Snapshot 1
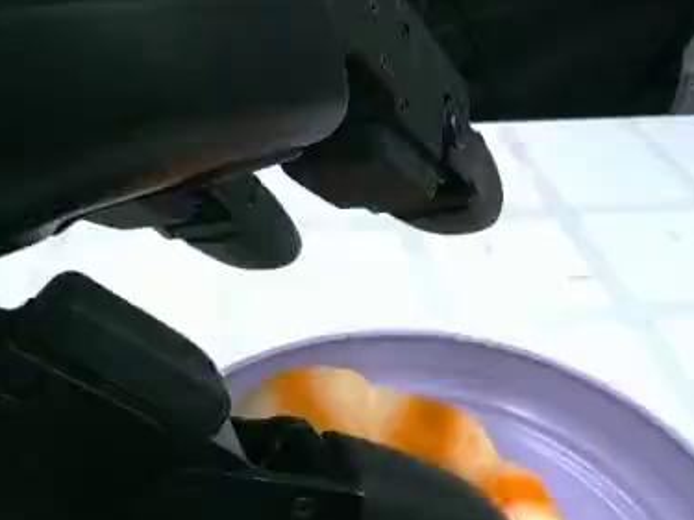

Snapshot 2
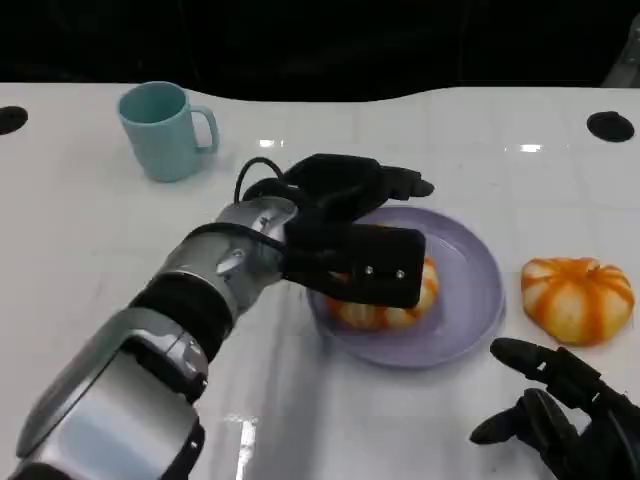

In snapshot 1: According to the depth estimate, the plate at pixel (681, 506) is 21.9 centimeters from the camera.
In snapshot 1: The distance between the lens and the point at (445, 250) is 37.4 centimeters.
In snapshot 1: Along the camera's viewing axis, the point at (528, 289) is 34.6 centimeters out.
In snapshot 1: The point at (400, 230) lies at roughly 38.9 centimeters from the camera.
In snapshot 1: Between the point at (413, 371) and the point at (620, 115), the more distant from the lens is the point at (620, 115).
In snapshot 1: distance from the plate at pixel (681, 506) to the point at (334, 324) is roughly 15.8 centimeters
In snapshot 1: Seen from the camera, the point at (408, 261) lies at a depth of 36.5 centimeters.
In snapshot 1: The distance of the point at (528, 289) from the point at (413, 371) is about 10.2 centimeters.
